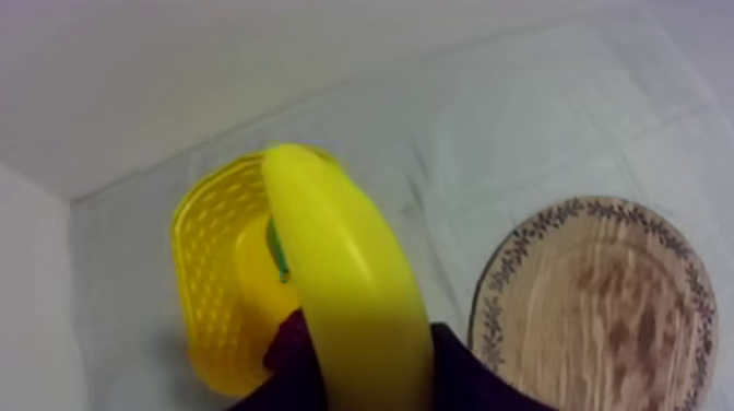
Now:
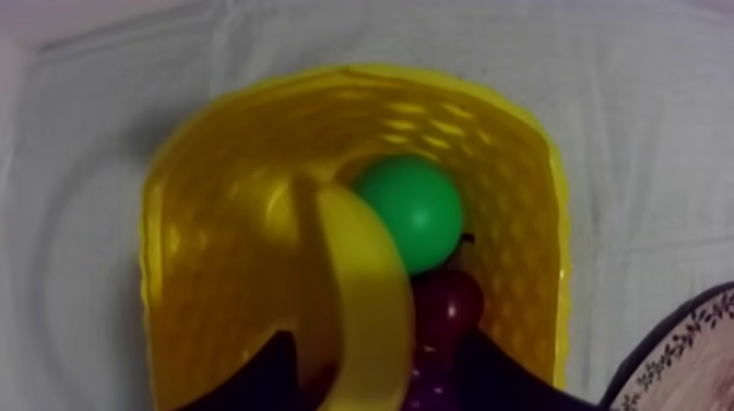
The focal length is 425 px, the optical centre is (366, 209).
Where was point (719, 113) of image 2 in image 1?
[504, 107]
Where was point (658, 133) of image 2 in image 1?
[455, 139]
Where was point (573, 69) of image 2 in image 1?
[387, 124]
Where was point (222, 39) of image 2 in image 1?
[192, 168]
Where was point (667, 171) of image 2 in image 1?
[469, 157]
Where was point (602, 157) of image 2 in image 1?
[417, 166]
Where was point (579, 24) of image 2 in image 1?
[387, 97]
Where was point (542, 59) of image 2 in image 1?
[366, 126]
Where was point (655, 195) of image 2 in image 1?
[464, 174]
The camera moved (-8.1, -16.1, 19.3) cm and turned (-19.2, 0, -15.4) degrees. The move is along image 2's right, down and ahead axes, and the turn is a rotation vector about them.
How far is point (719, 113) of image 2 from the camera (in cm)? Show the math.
Same point in image 1: (504, 107)
Lens distortion: too large to triangulate
Depth ≈ 27.3 cm
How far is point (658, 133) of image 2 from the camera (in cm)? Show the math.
Same point in image 1: (455, 139)
Lens distortion: too large to triangulate
Depth ≈ 28.0 cm
